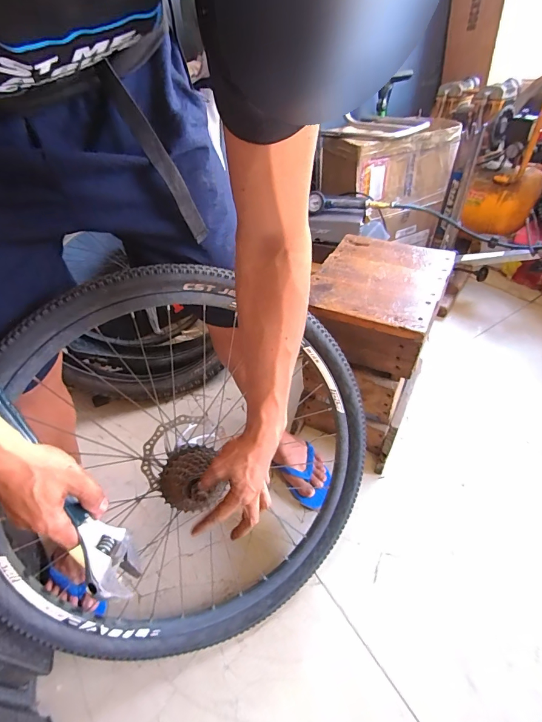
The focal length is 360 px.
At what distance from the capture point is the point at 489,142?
4.459 feet

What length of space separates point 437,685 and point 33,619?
0.634 meters

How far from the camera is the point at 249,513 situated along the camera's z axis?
48.7cm

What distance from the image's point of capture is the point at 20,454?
1.146ft

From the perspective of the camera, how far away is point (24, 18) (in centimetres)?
17.0

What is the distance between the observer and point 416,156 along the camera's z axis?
124.0cm

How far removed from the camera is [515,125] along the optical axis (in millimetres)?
1275

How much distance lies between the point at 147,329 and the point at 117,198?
87.8cm

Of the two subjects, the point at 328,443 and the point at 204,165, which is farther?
the point at 328,443

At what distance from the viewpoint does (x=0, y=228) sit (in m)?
0.420

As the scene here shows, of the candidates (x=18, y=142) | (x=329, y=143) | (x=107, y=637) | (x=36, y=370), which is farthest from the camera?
(x=329, y=143)

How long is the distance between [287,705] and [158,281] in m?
0.688

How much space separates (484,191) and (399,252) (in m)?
0.837

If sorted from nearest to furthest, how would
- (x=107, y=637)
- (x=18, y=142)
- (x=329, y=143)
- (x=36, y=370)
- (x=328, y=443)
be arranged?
(x=18, y=142), (x=36, y=370), (x=107, y=637), (x=328, y=443), (x=329, y=143)

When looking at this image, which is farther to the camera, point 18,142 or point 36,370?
point 36,370

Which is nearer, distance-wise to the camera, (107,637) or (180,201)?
(180,201)

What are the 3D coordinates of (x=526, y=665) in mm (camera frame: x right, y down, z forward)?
(420, 500, 589)

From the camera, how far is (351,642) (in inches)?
24.64

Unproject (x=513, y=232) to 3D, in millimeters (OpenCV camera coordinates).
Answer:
(902, -477, 1335)

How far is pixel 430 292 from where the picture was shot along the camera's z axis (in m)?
0.689

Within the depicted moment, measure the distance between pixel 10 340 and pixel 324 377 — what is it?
0.465 m

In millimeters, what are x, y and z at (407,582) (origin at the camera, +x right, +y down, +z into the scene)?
(261, 427, 689)

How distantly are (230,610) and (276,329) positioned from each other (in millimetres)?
548
